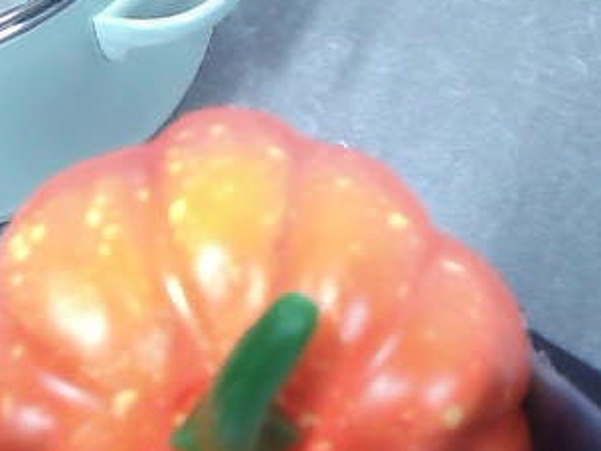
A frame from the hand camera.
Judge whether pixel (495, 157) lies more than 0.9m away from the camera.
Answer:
No.
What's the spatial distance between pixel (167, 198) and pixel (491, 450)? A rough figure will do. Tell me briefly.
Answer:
Estimated: 0.05m.
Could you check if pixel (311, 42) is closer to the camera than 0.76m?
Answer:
Yes.
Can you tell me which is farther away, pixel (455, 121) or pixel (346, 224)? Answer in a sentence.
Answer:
Pixel (455, 121) is the farther one.
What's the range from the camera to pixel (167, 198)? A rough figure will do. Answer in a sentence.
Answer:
Pixel (167, 198) sits about 0.10m away.
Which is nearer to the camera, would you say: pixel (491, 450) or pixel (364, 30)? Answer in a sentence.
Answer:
That's pixel (491, 450).
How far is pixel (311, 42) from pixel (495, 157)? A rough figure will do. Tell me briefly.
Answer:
Close to 0.11m.
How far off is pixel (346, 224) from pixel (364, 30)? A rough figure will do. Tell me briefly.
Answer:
0.36m or so.
